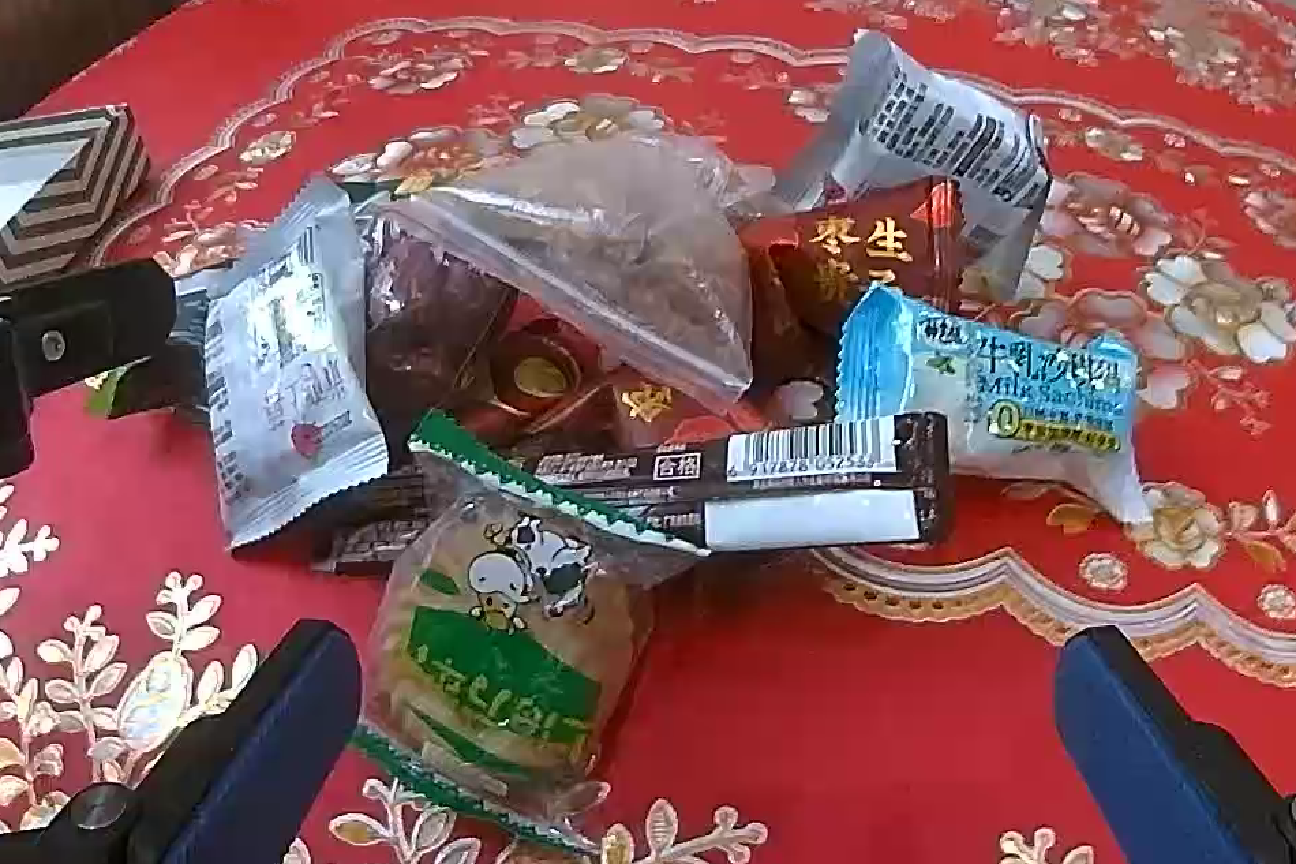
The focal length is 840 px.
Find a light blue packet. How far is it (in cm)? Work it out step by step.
Location: (1038, 410)
Endpoints: (979, 473), (1024, 335)
Apparent size = √((1024 - 979)² + (473 - 335)²) = 145 px
Actual size ≈ 3.3 cm
Depth = focal length × actual size / apparent size = 840 × 3.3 / 145 = 19.1 cm
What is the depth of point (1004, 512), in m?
0.197
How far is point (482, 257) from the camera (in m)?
0.193
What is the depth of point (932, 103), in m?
0.195
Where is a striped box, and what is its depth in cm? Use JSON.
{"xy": [83, 194], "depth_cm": 27.0}
